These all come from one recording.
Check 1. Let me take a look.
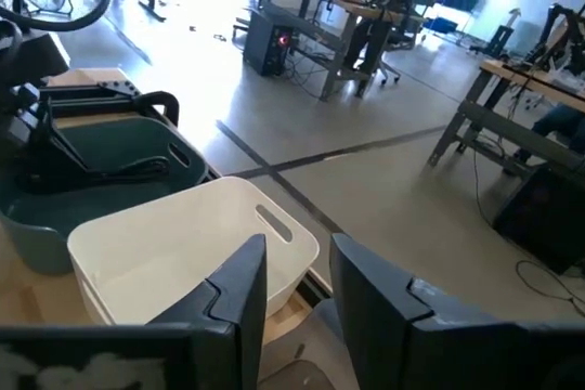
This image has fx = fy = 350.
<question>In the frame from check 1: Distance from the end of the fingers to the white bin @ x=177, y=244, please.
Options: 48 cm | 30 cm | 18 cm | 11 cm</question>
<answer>30 cm</answer>
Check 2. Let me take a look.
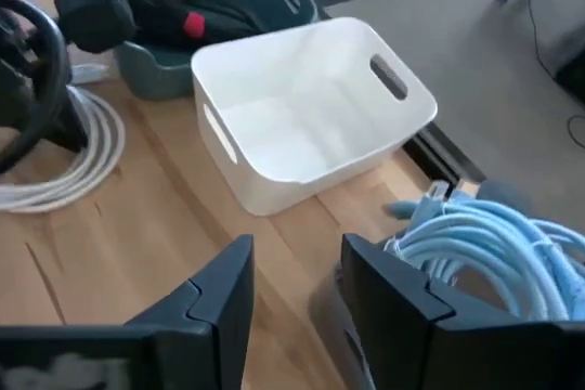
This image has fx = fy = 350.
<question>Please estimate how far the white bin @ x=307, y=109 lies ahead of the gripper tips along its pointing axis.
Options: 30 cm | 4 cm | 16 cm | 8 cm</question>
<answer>30 cm</answer>
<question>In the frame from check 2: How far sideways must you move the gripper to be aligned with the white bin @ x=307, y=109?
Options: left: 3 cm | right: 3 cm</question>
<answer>right: 3 cm</answer>
